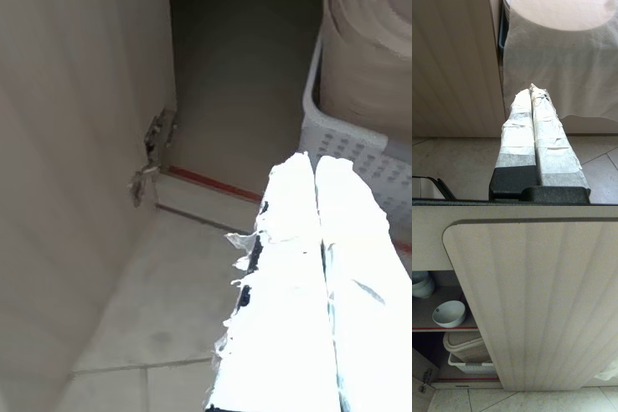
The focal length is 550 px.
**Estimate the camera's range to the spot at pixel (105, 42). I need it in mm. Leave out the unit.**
401

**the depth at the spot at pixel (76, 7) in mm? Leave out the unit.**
345

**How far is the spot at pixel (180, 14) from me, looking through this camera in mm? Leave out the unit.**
795

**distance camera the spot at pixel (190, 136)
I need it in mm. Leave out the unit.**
726

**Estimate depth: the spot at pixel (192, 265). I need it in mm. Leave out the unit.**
747

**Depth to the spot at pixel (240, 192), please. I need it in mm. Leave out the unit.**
706

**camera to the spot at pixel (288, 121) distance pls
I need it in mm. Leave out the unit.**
734

